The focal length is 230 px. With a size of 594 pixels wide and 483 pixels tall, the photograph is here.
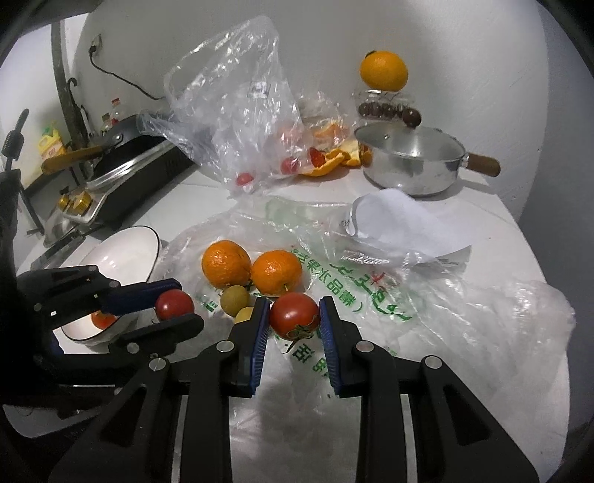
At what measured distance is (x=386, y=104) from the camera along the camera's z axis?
14.35 inches

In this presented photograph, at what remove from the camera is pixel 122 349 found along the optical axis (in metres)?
0.080

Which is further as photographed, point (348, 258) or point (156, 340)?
point (348, 258)

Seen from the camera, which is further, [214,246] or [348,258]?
[214,246]

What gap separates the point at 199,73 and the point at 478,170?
0.424 meters

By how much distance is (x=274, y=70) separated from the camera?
0.274 metres

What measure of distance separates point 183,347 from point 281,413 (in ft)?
0.310

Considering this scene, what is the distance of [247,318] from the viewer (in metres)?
0.152

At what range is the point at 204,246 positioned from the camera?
0.197 meters

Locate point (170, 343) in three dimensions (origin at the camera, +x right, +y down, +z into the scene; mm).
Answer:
(-66, 54, 102)

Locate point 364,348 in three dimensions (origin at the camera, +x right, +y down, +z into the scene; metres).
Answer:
(0.026, 0.038, 0.074)

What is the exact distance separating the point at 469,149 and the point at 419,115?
1.191 ft

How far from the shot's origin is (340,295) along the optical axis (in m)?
0.174

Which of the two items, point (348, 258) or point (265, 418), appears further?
point (348, 258)

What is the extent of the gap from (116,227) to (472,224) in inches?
21.76

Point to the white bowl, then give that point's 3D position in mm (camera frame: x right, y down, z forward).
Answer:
[123, 253], at (-236, 14, 253)

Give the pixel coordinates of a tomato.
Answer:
(102,320)

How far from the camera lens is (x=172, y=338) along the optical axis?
0.341 ft

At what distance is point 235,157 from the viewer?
0.314 m
